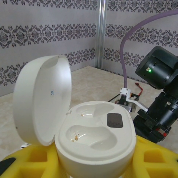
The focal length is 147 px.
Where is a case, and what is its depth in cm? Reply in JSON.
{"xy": [100, 155], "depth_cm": 5.7}
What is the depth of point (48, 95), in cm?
8.4
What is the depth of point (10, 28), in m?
0.492
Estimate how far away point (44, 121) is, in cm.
7.3
